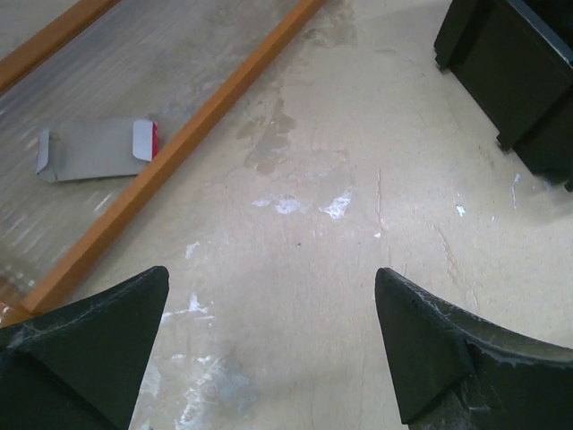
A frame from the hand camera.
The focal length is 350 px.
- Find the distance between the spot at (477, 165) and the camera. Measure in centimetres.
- Measured from the camera, the spot at (477, 165) is 26.3 centimetres away.
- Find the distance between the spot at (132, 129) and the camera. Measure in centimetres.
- Measured from the camera, the spot at (132, 129) is 26.1 centimetres away.
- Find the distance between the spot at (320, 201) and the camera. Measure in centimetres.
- Measured from the camera, the spot at (320, 201) is 25.3 centimetres away.
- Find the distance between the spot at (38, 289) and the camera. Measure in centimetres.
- Measured from the camera, the spot at (38, 289) is 20.1 centimetres away.
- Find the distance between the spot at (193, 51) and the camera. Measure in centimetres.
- Measured from the camera, the spot at (193, 51) is 31.6 centimetres away.
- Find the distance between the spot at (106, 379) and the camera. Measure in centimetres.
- Measured from the camera, the spot at (106, 379) is 9.8 centimetres away.
